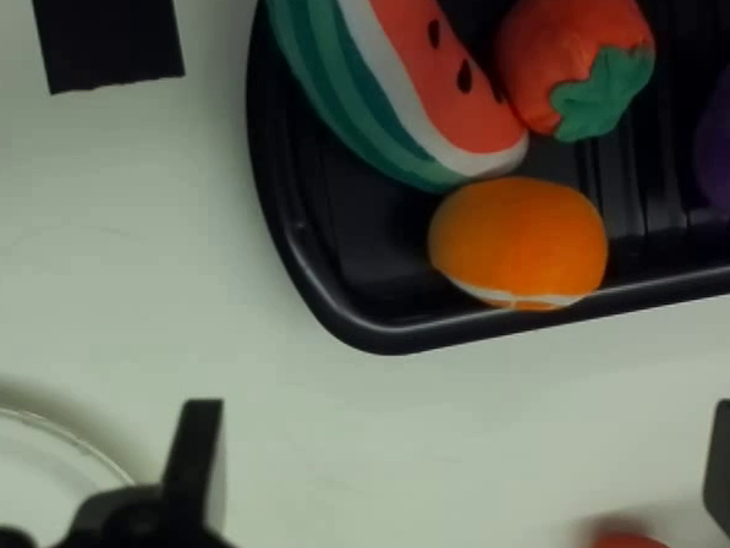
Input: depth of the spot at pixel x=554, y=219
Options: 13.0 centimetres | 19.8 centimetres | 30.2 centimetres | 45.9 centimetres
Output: 30.2 centimetres
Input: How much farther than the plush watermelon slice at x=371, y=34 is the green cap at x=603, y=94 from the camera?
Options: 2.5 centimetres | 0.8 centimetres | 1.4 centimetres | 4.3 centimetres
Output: 4.3 centimetres
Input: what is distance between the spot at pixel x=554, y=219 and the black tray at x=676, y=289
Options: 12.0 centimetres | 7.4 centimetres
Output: 7.4 centimetres
